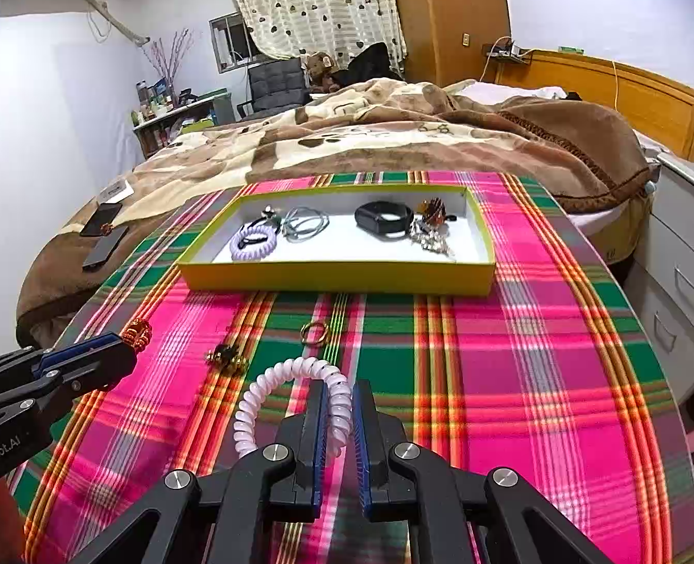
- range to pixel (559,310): 8 inches
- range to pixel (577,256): 10 inches
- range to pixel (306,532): 5 inches
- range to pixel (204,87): 85 inches
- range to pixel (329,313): 10 inches
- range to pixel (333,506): 5 inches
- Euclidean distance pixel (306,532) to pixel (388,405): 3 inches
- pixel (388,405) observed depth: 7 inches
